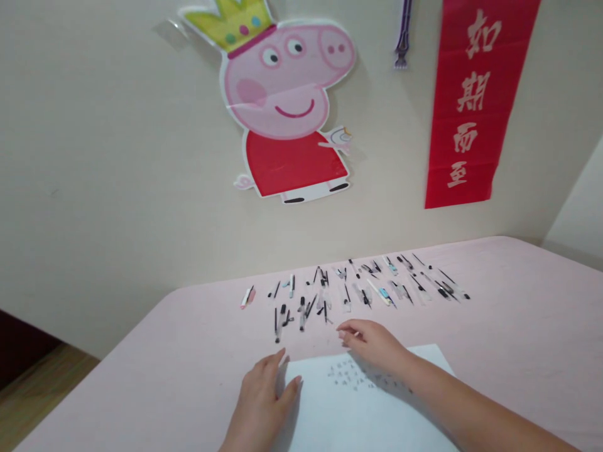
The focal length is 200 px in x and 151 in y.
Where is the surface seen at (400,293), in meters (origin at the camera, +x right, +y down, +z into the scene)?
(0.255, 0.233, 0.467)

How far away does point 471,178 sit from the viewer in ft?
1.639

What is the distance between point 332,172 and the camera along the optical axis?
19.96 inches

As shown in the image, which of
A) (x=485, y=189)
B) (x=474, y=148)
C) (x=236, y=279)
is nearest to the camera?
(x=474, y=148)

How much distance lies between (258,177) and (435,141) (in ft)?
1.522

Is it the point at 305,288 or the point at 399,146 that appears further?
the point at 305,288

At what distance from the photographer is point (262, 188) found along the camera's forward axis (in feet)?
1.763

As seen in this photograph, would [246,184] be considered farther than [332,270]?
No

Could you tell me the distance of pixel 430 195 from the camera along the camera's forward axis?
1.751ft

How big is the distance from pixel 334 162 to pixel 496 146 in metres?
0.447

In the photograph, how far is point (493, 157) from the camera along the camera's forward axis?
0.471m

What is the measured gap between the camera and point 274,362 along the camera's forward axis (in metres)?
0.350

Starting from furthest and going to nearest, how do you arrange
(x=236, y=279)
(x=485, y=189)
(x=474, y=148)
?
(x=236, y=279), (x=485, y=189), (x=474, y=148)

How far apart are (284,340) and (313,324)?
0.232ft

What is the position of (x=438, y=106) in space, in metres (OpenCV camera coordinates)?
(0.316, -0.368, 0.417)

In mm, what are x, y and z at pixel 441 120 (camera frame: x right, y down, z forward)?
(337, -340, 433)

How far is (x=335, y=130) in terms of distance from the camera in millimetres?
452

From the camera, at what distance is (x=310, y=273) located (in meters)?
0.647

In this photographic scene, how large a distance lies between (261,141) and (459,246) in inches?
29.55

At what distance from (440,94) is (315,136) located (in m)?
0.308

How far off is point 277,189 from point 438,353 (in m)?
0.571

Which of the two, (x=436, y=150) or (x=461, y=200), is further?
(x=461, y=200)

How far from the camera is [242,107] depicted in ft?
1.427
